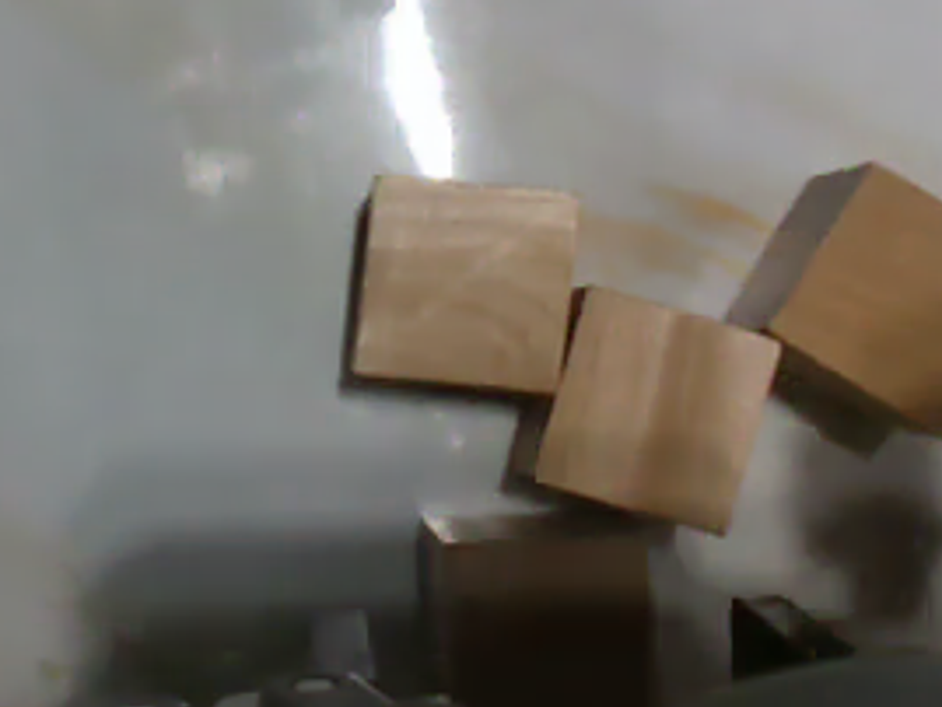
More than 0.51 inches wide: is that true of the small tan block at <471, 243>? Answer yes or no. yes
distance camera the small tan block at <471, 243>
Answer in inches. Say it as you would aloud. eight inches
